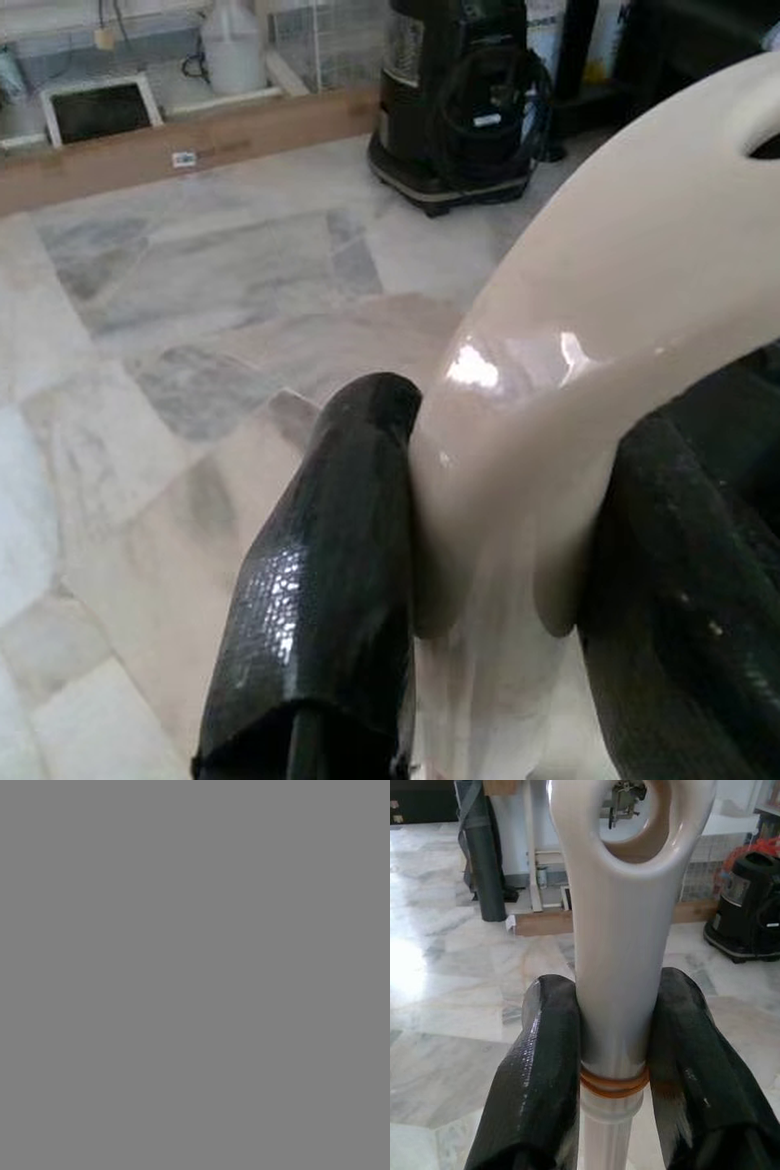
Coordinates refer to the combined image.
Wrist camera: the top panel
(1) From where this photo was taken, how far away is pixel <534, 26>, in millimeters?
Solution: 1383 mm
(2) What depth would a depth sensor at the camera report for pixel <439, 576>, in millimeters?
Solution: 72 mm
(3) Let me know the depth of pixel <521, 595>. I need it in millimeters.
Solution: 71 mm
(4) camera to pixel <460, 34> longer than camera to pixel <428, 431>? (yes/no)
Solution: Yes
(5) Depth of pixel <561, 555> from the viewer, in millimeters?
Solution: 68 mm
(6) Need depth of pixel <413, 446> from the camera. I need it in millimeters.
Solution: 70 mm
